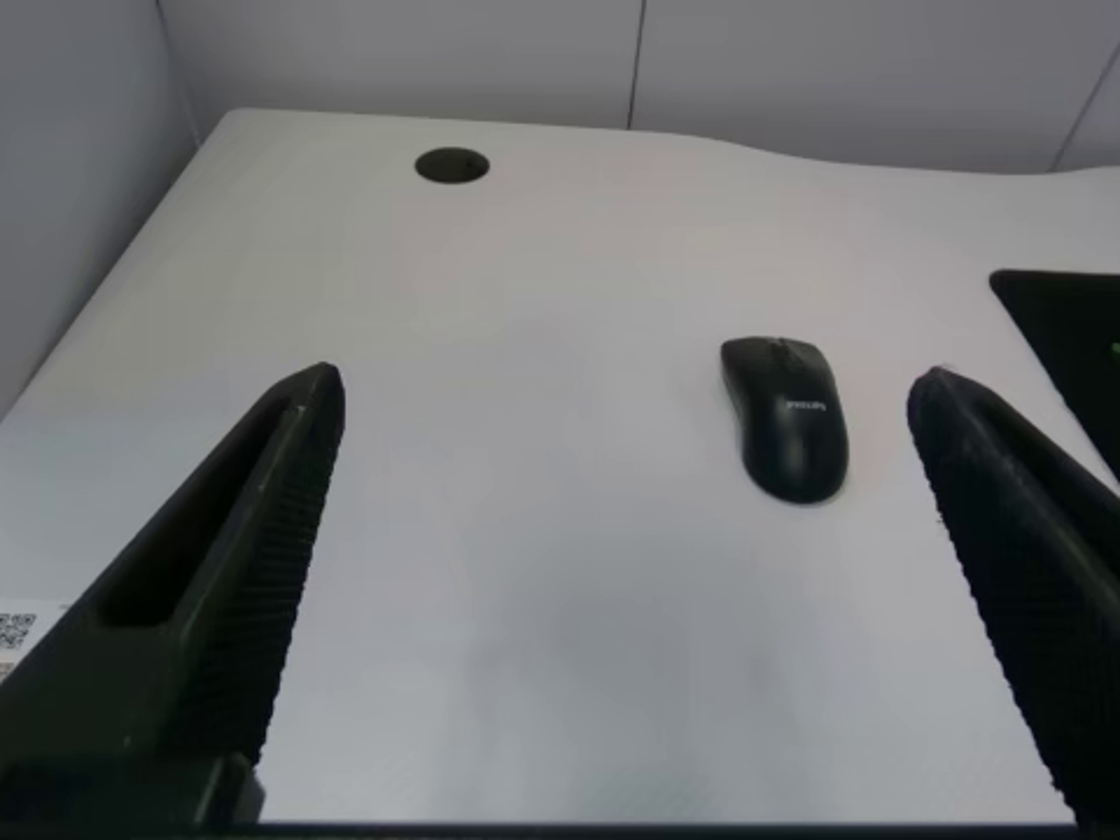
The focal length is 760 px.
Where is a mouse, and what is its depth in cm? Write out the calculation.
Pixel: (787, 414)
Edges: (740, 429), (842, 405)
Size in pixels = √((842 - 740)² + (429 - 405)²) = 105 px
Physical size ≈ 5.3 cm
Depth = focal length × physical size / size in pixels = 760 × 5.3 / 105 = 38.4 cm
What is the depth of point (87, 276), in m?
0.48
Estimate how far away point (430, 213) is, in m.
0.55
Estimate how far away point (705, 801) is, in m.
0.28
